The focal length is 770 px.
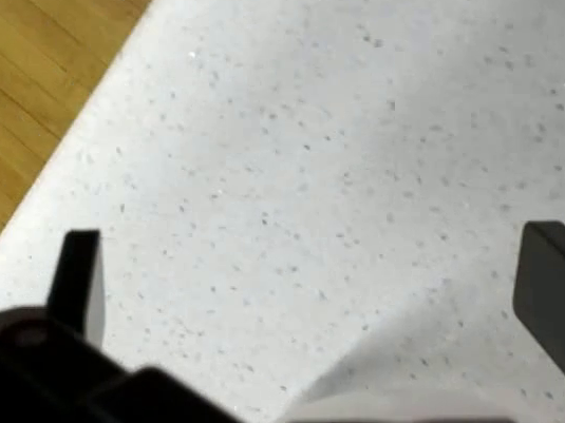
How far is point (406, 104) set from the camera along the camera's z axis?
289 mm

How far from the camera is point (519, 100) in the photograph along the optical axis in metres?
0.281

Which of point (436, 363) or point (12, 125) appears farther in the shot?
point (12, 125)

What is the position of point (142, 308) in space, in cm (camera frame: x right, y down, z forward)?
(-6.4, 4.4, 34.6)

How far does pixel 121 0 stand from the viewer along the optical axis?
4.051 feet

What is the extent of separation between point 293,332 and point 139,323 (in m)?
0.070

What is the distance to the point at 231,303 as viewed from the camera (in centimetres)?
33.5

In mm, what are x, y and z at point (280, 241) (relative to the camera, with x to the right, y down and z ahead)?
(-2, 12, 320)

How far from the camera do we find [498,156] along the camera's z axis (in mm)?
289

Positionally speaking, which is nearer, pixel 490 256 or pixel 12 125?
pixel 490 256

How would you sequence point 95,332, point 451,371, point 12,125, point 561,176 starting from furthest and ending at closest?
point 12,125
point 451,371
point 561,176
point 95,332

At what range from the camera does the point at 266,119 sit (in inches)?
11.91

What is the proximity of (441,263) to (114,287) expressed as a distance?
0.463ft

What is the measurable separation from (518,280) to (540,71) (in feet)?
0.417

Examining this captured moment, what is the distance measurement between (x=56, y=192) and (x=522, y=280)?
0.727 feet

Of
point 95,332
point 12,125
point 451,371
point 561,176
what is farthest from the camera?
point 12,125

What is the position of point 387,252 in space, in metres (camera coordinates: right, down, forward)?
(0.039, 0.016, 0.312)

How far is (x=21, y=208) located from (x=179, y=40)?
0.111m

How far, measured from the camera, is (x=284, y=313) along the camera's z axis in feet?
1.088

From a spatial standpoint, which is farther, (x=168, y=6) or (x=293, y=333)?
(x=293, y=333)

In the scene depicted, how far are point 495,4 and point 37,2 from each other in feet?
3.774

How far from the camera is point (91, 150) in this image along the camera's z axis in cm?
32.2

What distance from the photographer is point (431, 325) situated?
0.319m
